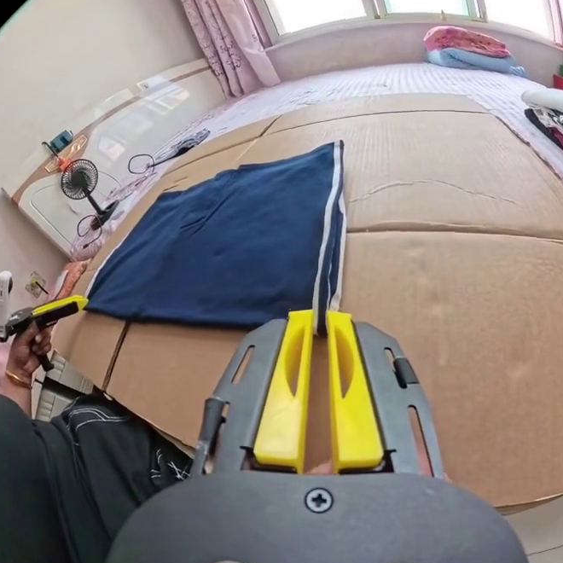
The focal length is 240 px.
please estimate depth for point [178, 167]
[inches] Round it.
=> 59 inches
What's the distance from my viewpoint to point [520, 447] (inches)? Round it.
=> 5 inches
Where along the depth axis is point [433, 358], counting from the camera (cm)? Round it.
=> 25 centimetres
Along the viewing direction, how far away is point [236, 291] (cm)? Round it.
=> 45 centimetres
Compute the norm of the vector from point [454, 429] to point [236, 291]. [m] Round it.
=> 0.41 metres
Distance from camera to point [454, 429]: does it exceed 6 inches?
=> Yes
